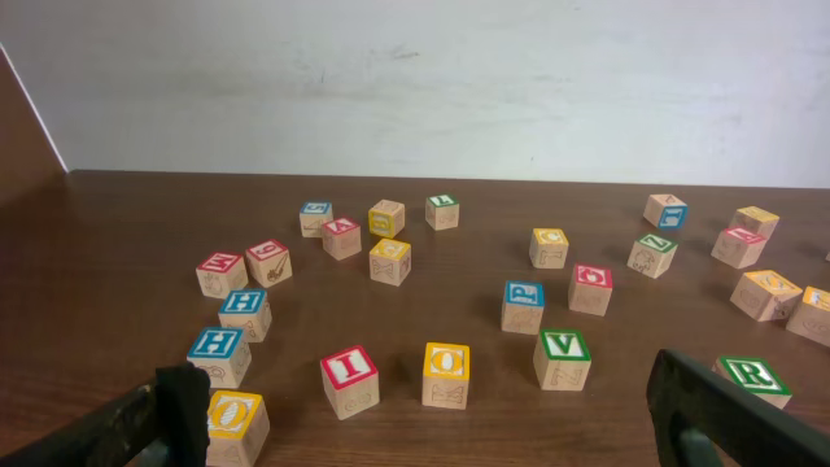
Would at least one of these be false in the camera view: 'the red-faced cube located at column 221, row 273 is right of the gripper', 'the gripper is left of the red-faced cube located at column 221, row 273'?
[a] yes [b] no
a
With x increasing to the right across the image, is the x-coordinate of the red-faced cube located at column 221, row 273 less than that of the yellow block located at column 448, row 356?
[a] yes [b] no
a
